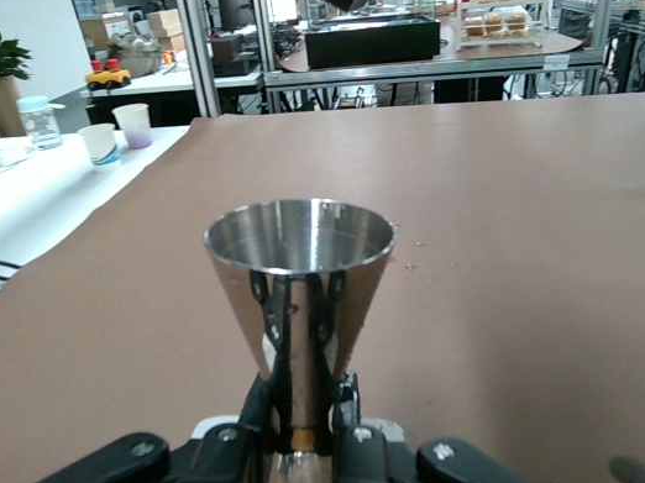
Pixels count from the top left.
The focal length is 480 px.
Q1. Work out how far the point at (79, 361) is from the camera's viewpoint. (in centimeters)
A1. 46.2

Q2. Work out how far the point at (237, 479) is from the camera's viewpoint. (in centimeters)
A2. 9.8

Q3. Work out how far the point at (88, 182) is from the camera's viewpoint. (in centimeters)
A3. 92.9

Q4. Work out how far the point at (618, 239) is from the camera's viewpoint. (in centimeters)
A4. 55.5

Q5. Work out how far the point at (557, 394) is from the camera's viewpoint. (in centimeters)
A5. 37.0

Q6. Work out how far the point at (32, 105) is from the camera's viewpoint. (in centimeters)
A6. 114.1

